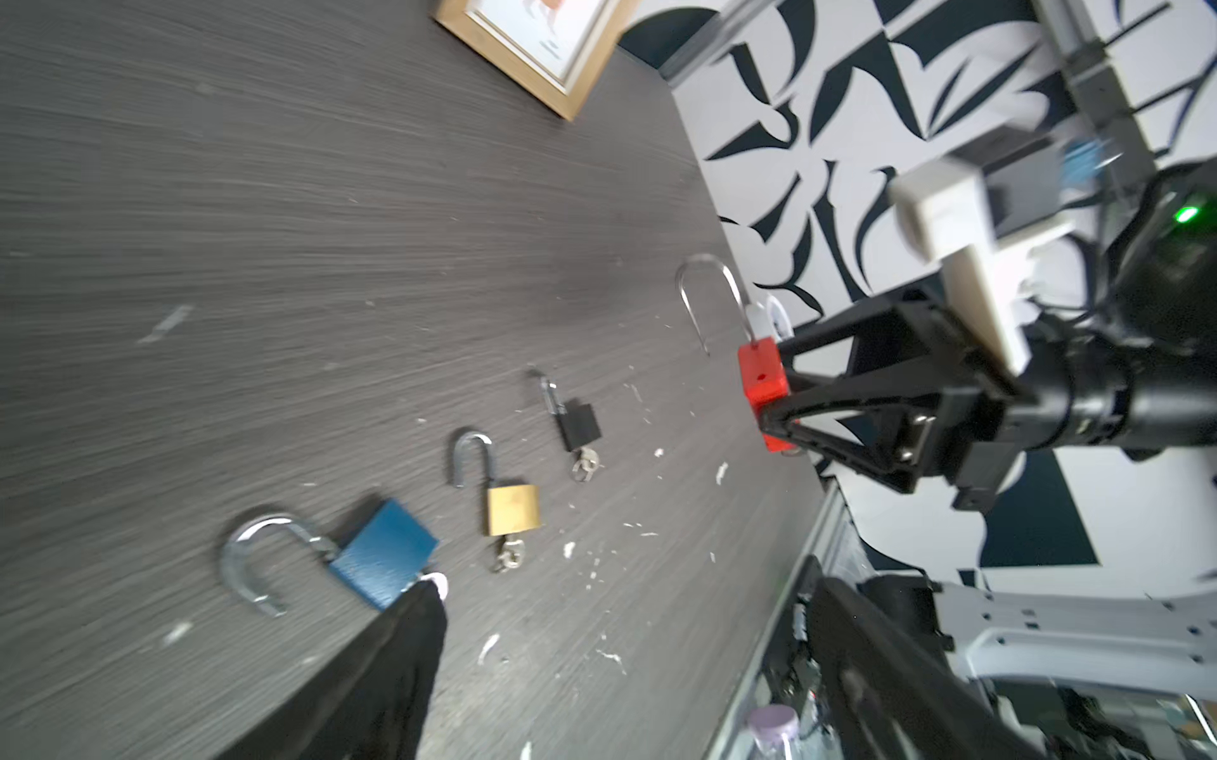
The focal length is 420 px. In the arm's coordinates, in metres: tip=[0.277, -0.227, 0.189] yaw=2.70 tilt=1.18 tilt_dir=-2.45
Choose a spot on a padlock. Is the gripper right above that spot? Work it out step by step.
Padlock: pixel (378, 565)
Where the gripper would land: (349, 620)
Gap right in the picture ~ 0.001 m
Gap up in the picture ~ 0.021 m
Picture right, in the arm's axes = (cos(yaw), sin(yaw)) = (cos(2.70), sin(2.70)) = (-0.904, 0.427)
Picture up, in the arm's axes = (-sin(yaw), cos(yaw)) = (-0.427, -0.904)
Move = gap right * picture right + gap up * picture up = 0.001 * (-0.904, 0.427) + 0.021 * (-0.427, -0.904) = (-0.010, -0.019) m
Target = tip + move = (0.277, -0.227) + (-0.010, -0.019) = (0.267, -0.246) m
Distance to move = sqrt((-0.010)**2 + (-0.019)**2) = 0.021 m
Lined up (within 0.02 m)? 0.021 >= 0.02, so no
